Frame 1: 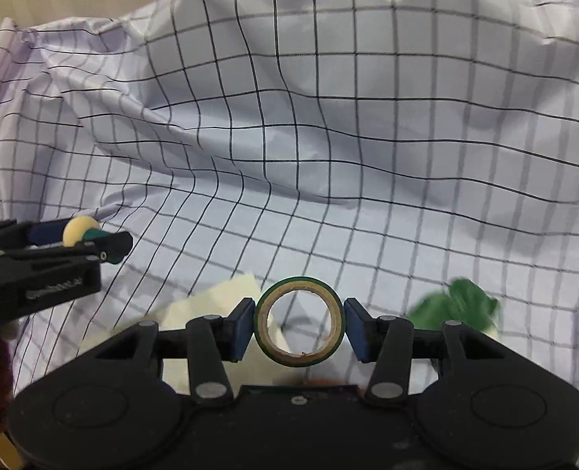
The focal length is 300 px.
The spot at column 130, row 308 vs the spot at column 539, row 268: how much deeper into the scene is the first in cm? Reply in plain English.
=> Around 6.2 centimeters deeper.
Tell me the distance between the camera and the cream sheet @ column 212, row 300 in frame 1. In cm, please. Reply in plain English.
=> About 27.4 centimeters from the camera.
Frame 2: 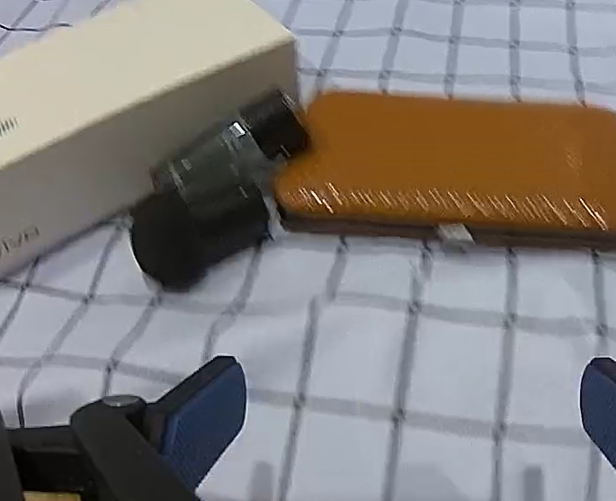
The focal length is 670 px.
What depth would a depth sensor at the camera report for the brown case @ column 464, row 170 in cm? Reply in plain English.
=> It's about 26.3 centimeters away.
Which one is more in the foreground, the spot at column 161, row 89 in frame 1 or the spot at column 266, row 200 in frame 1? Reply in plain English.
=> That would be the spot at column 161, row 89 in frame 1.
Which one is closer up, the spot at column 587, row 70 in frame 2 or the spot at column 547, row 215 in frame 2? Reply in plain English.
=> It looks like the spot at column 547, row 215 in frame 2 is nearer.
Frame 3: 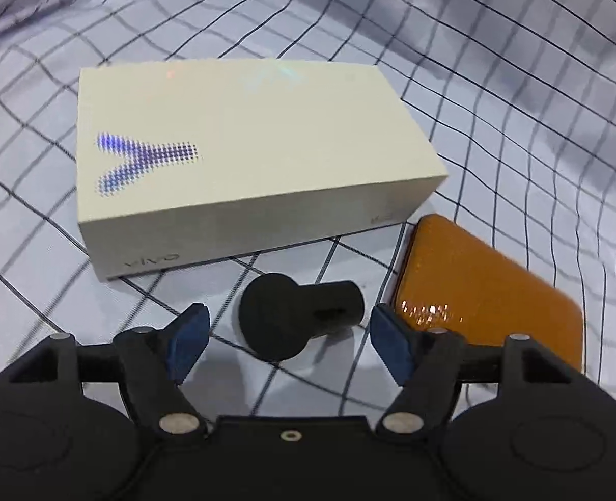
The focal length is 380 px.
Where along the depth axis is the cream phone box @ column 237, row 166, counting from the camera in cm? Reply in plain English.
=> Close to 14.5 centimeters.
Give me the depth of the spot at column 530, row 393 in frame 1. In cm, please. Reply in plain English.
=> 4.2 centimeters.
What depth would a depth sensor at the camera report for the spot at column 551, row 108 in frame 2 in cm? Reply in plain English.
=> That's 27.9 centimeters.
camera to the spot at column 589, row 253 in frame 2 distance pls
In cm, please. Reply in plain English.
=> It's roughly 24.3 centimeters from the lens.
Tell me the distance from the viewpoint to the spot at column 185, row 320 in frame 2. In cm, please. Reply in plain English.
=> Close to 24.8 centimeters.
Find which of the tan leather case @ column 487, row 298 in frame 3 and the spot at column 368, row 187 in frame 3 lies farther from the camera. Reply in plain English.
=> Farther: the tan leather case @ column 487, row 298 in frame 3
